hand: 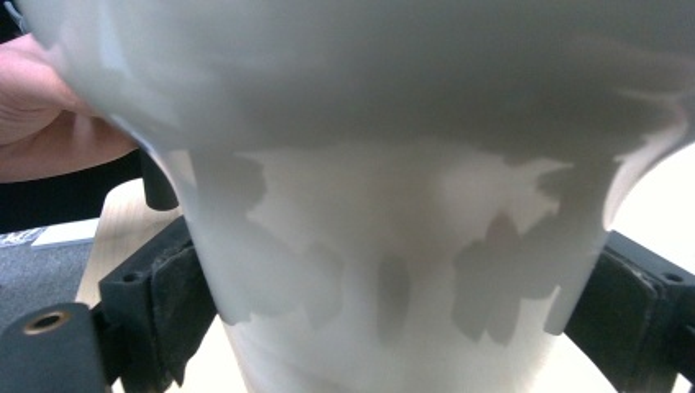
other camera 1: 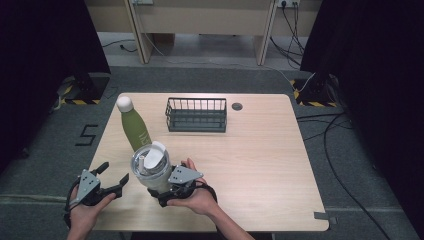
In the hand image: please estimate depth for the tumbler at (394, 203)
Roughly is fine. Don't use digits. Five centimetres.
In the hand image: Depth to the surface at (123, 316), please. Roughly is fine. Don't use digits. Six centimetres.
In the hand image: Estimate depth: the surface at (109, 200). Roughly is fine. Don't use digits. Twenty-nine centimetres.
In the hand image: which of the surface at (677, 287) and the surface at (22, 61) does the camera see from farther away The surface at (22, 61).
